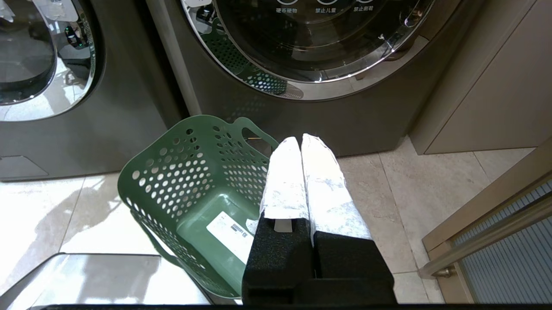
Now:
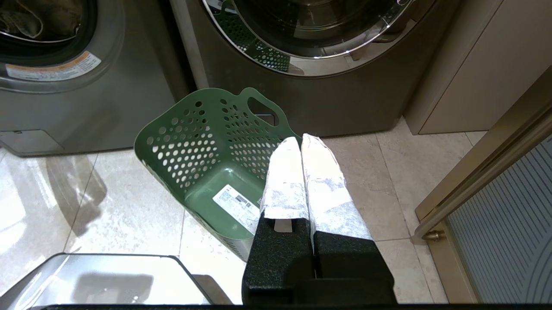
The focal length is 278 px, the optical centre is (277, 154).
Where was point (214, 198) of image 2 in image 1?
[208, 227]
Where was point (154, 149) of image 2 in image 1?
[141, 182]
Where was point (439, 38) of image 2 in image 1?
[448, 59]
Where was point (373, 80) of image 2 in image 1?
[377, 102]
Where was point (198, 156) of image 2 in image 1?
[190, 184]
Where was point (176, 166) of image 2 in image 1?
[166, 196]
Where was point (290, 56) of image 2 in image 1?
[288, 80]
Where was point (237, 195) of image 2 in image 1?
[232, 224]
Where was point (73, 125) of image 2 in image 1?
[57, 151]
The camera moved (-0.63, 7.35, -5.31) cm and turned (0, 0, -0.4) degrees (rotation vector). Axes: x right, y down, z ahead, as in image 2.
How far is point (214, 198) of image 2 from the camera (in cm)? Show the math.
Match in image 1: (208, 227)
Lens distortion: small
Without the rotation = (208, 227) rotated by (0, 0, 0.4) degrees = (207, 227)
Shift in y = 227 - 198 = 29 px
Pixels from centre = 227 - 154 = 73 px
Depth = (focal length × move down - pixels from centre × move ahead) / shift = (278 × 7.35 - 73 × (-5.31)) / 29 = (2043.3 - (-387.63)) / 29 = 2430.93 / 29 = 83.8 cm
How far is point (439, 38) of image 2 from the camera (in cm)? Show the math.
Match in image 1: (448, 59)
Lens distortion: small
Without the rotation = (448, 59) rotated by (0, 0, 0.4) degrees = (449, 60)
Shift in y = 60 - 38 = 22 px
Pixels from centre = 60 - 154 = -94 px
Depth = (focal length × move down - pixels from centre × move ahead) / shift = (278 × 7.35 - (-94) × (-5.31)) / 22 = (2043.3 - 499.14) / 22 = 1544.16 / 22 = 70.2 cm
